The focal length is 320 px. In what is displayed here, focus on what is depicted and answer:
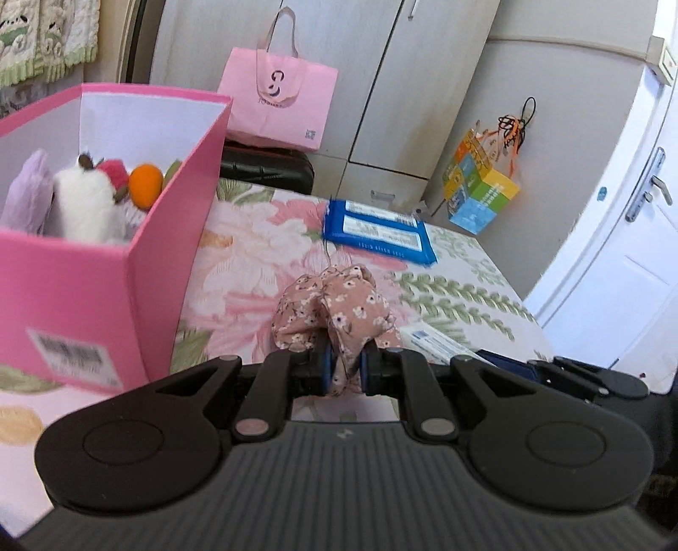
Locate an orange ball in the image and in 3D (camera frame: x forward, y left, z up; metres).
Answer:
[145, 185], at (0.255, 0.188, 0.073)

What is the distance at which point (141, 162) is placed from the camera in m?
0.31

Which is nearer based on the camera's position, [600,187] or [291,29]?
[600,187]

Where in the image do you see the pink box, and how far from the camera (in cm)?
(84, 292), 8.3 cm

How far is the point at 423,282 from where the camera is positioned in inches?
12.77

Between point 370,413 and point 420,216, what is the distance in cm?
102.7

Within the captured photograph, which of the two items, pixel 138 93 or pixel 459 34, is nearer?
pixel 138 93

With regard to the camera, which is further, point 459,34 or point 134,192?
point 459,34

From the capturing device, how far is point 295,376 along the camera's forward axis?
96 millimetres

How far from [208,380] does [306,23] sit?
97.1 cm

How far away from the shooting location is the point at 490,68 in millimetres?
871

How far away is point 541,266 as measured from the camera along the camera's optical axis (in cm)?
64.4

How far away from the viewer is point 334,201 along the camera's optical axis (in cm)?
37.1

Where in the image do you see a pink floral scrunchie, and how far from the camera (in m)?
(334,311), 0.125 m

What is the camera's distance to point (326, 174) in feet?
3.49

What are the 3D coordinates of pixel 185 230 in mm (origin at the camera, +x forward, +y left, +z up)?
(176, 96, 19)

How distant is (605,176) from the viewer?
1.586ft

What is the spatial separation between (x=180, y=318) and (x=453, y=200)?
792mm

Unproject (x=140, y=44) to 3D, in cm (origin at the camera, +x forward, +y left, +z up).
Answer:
(73.4, 71.0, 76.3)

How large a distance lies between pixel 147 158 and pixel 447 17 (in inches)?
39.36
